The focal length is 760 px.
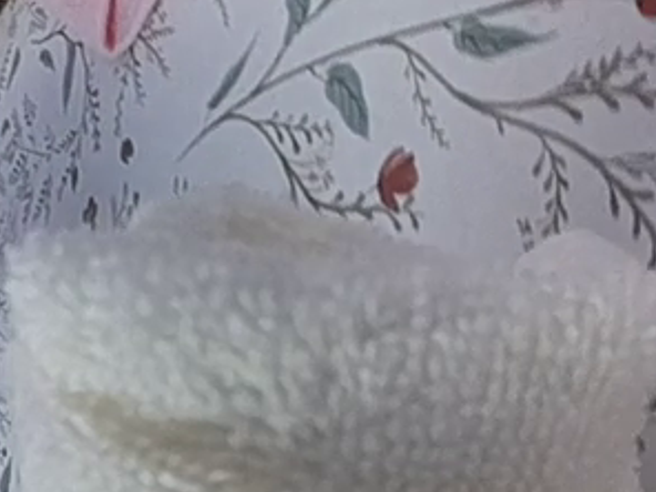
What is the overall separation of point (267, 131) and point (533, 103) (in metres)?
0.082

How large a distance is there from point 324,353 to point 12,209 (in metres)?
0.382

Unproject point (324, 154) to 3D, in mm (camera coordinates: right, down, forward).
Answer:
(-1, -21, 169)

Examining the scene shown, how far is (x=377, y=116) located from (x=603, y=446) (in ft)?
0.344

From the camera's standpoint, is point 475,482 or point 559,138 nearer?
point 475,482

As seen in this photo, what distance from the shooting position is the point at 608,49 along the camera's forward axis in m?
0.113

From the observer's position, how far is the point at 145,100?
257 mm

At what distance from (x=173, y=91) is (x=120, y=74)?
0.178 ft

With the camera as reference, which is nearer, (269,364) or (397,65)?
(269,364)

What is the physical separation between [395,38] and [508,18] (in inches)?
1.21

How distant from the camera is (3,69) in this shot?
1.537ft

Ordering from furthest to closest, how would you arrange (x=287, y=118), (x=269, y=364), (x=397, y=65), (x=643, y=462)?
(x=287, y=118) → (x=397, y=65) → (x=643, y=462) → (x=269, y=364)

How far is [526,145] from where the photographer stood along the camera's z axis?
0.124 metres

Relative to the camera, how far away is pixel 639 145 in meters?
0.107

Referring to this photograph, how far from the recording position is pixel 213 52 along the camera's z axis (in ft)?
0.715

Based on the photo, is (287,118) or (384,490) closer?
(384,490)

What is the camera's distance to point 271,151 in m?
0.187

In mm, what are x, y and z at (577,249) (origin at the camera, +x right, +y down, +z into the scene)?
(38, 0, 110)

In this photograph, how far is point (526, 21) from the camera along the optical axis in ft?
0.416

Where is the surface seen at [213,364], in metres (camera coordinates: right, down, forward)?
(-0.008, 0.008, 0.052)

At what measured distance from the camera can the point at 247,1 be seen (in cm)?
20.7

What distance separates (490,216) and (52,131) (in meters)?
0.277

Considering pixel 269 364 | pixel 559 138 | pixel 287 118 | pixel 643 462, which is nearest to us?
pixel 269 364
